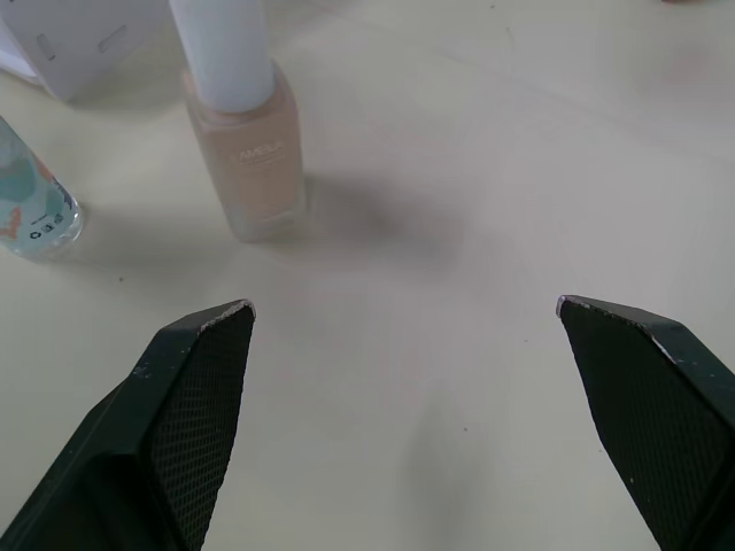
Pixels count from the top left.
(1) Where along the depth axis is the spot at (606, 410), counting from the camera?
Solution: The depth is 8 cm.
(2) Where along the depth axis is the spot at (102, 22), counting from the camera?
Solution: The depth is 22 cm.
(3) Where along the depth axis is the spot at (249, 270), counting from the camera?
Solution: The depth is 18 cm.
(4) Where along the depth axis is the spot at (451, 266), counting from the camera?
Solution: The depth is 19 cm.
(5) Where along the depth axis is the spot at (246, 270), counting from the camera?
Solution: The depth is 18 cm.
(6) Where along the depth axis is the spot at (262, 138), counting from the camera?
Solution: The depth is 15 cm.
